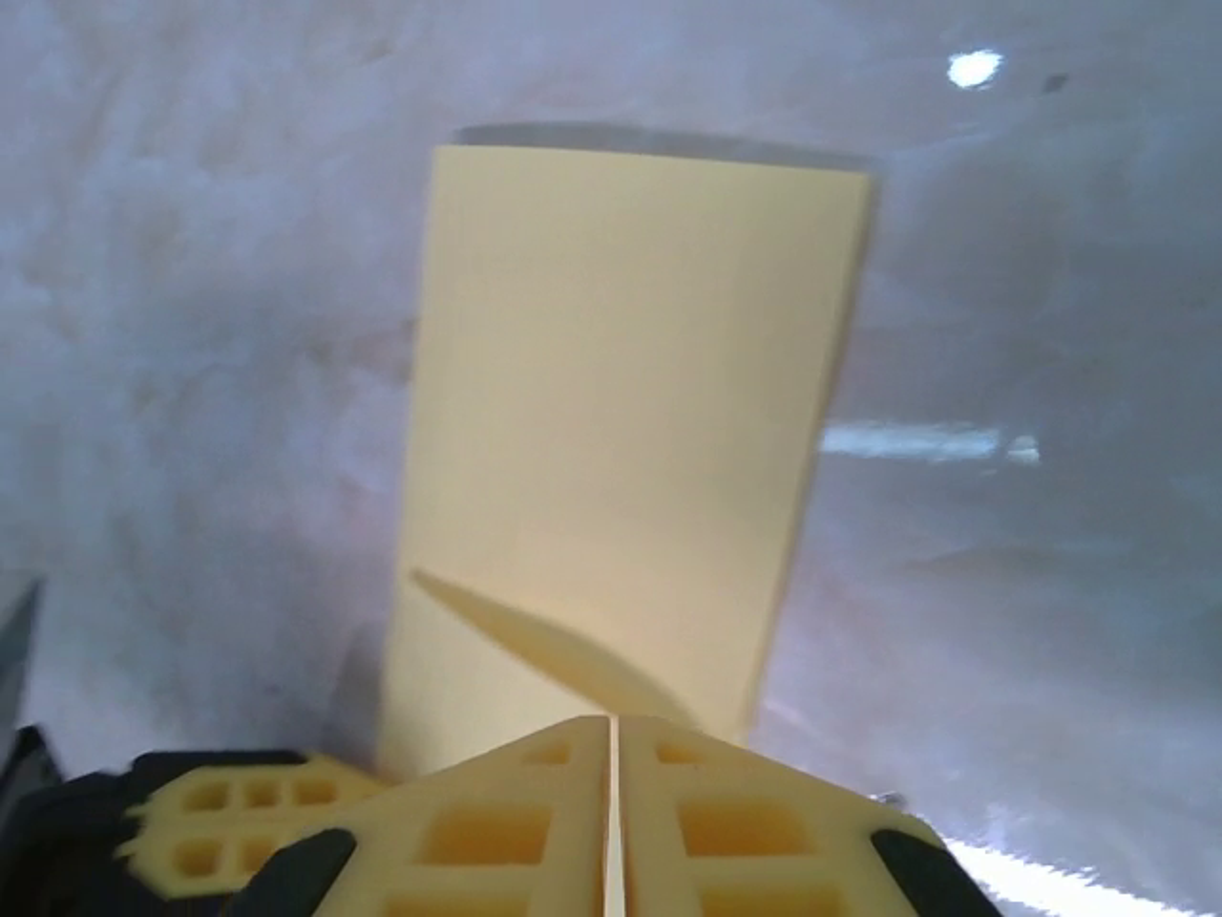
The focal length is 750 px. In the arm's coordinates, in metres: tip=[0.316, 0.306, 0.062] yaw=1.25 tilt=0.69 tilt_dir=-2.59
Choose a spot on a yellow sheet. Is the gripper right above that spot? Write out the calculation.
Yellow sheet: pixel (634, 314)
Where the gripper would land: (766, 650)
Offset right in the picture ≈ -0.025 m
Offset up in the picture ≈ 0.063 m
Picture right, in the arm's axes = (cos(yaw), sin(yaw)) = (cos(1.25), sin(1.25)) = (0.315, 0.949)
Picture up, in the arm's axes = (-sin(yaw), cos(yaw)) = (-0.949, 0.315)
Move = offset right × picture right + offset up × picture up = -0.025 × (0.315, 0.949) + 0.063 × (-0.949, 0.315) = (-0.068, -0.004) m
Target = tip + move = (0.316, 0.306) + (-0.068, -0.004) = (0.248, 0.302) m
Length of the move = √((-0.068)² + (-0.004)²) = 0.068 m
Lined up (within 0.02 m)? 0.068 ≥ 0.02, so no
